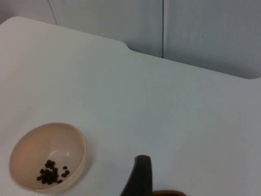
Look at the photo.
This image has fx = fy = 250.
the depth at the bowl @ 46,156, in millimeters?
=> About 532 mm
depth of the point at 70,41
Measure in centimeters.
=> About 82.4 cm
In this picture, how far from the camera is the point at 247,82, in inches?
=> About 25.2 in
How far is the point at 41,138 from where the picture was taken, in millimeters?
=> About 520 mm
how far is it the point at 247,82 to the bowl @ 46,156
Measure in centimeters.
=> About 51.8 cm
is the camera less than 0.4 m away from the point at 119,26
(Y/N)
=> N
